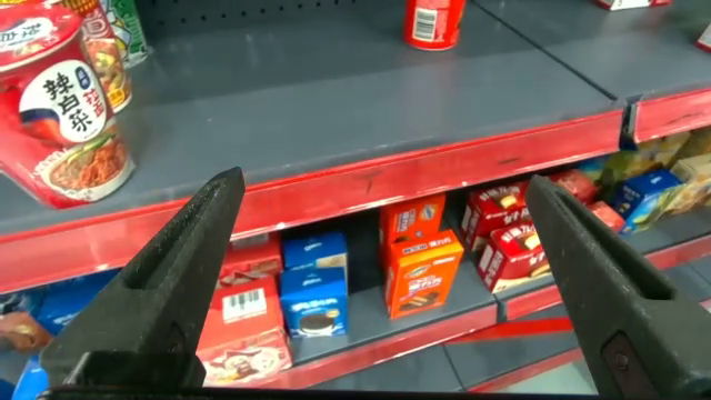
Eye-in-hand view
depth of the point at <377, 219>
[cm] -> 78.2 centimetres
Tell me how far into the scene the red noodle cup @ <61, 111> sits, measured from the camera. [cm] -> 22.4 centimetres
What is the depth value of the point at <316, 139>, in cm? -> 31.7 centimetres
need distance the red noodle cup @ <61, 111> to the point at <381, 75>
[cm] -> 27.8 centimetres
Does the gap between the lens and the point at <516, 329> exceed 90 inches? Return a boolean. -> False
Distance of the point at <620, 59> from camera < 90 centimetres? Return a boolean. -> True
